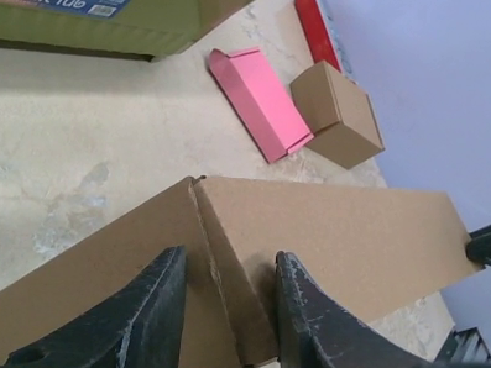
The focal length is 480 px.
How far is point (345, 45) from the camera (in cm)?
85.5
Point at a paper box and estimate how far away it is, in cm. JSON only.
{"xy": [244, 73], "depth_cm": 53.1}
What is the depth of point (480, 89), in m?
0.743
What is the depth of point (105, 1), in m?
0.312
